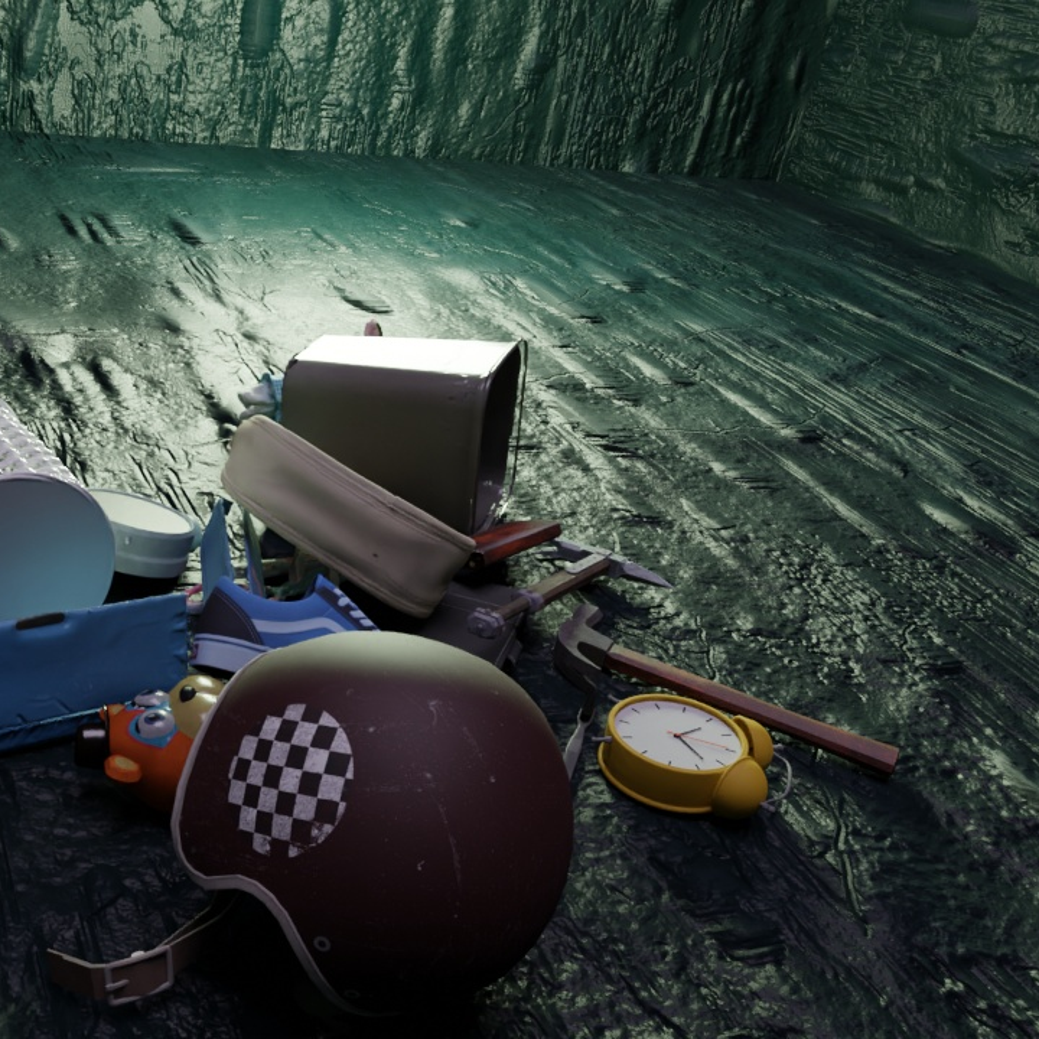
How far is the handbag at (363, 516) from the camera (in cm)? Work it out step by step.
Edge pixels: (228, 450), (451, 582)
Actual size ≈ 23.5 cm
Size in pixels = √((451 − 228)² + (582 − 450)²) = 259 px
Focal length ≈ 1320 px
Distance = focal length × actual size / size in pixels = 1320 × 23.5 / 259 = 119.8 cm
